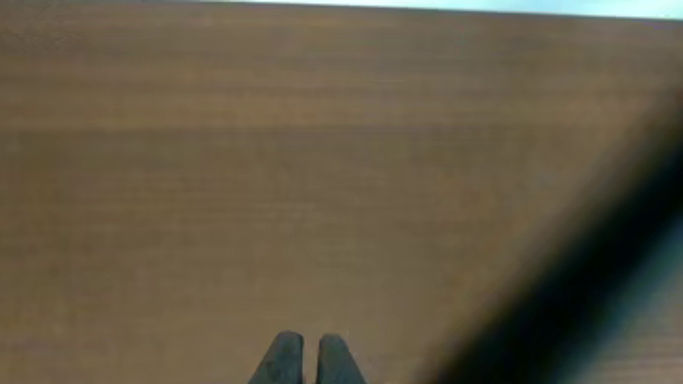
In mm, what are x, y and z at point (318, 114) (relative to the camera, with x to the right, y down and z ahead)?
(-24, -81, 618)

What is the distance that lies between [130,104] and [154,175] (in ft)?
0.253

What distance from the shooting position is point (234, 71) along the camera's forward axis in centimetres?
61.2

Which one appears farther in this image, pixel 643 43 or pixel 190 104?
pixel 643 43

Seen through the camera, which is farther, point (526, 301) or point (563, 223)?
point (563, 223)

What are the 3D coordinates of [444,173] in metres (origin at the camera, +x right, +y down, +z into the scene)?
(0.106, -0.020, 0.629)

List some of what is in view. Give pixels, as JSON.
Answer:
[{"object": "cable", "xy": [617, 245]}]

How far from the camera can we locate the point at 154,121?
57.2 centimetres

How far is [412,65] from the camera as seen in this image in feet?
2.187

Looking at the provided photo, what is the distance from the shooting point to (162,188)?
0.552 metres

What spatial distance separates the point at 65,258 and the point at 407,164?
1.099ft

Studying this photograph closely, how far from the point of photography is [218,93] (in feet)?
1.962

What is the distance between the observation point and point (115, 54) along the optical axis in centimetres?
58.6

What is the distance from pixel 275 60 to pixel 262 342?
0.940 feet

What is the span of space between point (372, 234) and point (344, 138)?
104 millimetres

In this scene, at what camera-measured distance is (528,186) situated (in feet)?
2.129

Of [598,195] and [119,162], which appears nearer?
[119,162]

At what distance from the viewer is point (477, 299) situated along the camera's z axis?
59.1cm
